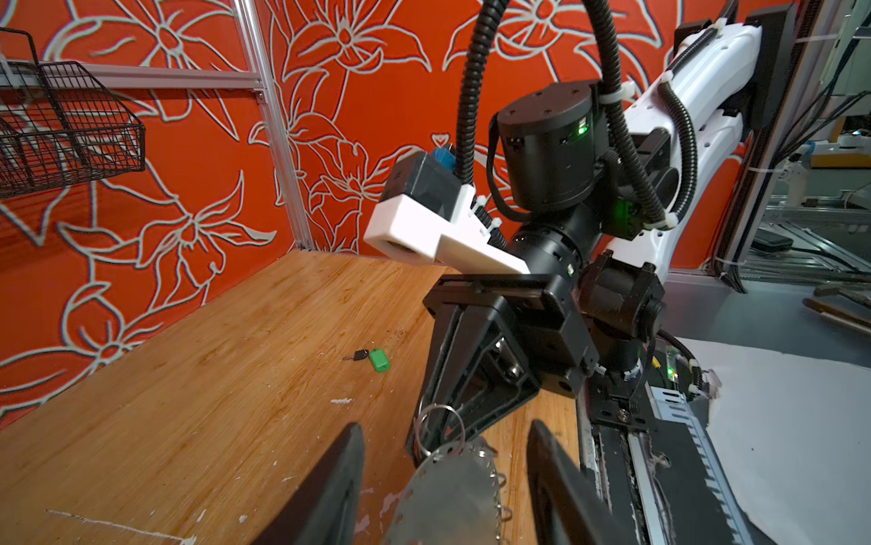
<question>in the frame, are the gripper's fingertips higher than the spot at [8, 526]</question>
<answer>Yes.</answer>
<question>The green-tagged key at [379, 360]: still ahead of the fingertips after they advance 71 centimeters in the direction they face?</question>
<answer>no</answer>
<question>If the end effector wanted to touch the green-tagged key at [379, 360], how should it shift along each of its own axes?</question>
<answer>It's 9.3 centimeters to the left, 24.5 centimeters down and 29.1 centimeters forward in the gripper's frame.</answer>
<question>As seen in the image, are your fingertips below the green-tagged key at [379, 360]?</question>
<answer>Yes.</answer>
